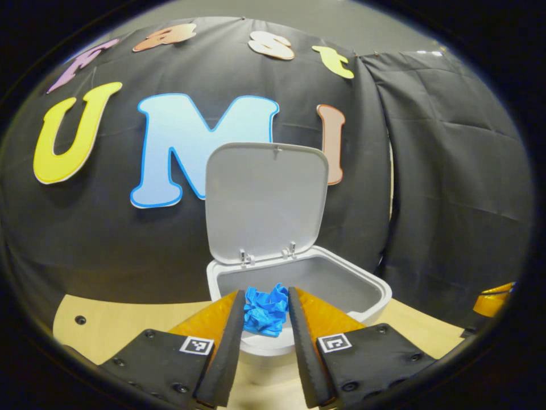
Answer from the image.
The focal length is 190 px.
[request] What's the depth to the point at <290, 111>?
[reply] approx. 20.4 in
[request] For the point at <313, 316> and the point at <262, 233>, which is farther from the camera?
[reply] the point at <262, 233>
[request] How far is the point at <288, 190> from where the picture was taken?
[reply] approx. 12.2 in
[request] Tell me: the point at <265, 75> or the point at <294, 307>, which is nearer the camera?
[reply] the point at <294, 307>
[request] Quick one: depth of the point at <205, 117>?
[reply] approx. 16.1 in
